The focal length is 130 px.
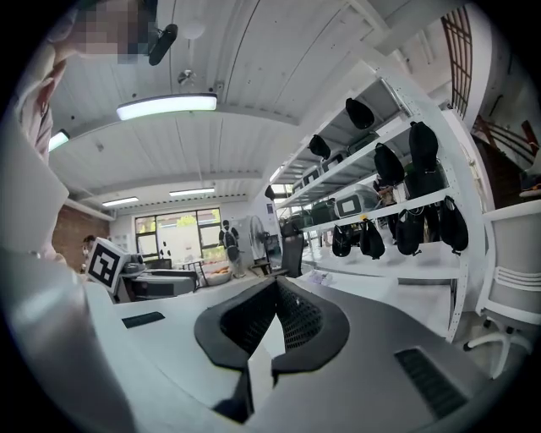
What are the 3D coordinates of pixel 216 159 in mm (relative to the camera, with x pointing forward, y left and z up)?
(2627, 1324, 1284)

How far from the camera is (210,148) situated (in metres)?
2.229

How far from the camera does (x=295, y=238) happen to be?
137.2 cm

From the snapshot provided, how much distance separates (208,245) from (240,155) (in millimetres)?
3189

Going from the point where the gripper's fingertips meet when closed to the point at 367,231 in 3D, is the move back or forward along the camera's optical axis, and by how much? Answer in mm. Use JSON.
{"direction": "forward", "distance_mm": 616}

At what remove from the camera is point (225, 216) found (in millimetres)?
4460

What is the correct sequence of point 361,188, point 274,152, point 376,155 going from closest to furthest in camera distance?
point 376,155, point 361,188, point 274,152

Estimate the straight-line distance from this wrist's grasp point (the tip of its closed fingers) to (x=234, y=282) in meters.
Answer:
3.591

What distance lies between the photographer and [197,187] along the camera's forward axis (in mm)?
3467

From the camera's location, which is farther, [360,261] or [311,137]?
[311,137]

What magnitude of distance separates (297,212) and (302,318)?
1.618 metres

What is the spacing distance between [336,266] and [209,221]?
431.3 centimetres

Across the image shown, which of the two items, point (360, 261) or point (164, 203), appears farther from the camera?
point (164, 203)

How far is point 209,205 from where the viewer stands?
4.322 meters

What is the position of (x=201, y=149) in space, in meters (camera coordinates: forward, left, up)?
(2.177, 1.463, 1.327)

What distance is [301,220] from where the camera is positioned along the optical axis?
62.67 inches

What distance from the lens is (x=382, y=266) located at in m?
0.708

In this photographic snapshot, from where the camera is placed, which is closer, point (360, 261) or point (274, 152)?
point (360, 261)

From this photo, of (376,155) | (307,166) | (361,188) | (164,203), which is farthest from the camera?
(164,203)

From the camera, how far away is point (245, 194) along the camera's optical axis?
488.3 centimetres

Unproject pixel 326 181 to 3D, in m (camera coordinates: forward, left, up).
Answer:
(1.213, -0.520, 0.346)

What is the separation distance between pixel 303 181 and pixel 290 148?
128.4 centimetres

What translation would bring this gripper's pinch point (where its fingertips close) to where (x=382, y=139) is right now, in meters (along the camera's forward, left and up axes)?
(0.466, -0.664, 0.522)

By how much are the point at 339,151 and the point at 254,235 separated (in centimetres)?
182.6

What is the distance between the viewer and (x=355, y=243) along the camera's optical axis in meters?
1.947

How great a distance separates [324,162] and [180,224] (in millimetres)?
4818

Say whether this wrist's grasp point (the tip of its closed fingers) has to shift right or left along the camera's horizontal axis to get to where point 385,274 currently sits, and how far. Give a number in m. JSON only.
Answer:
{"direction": "right", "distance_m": 0.697}
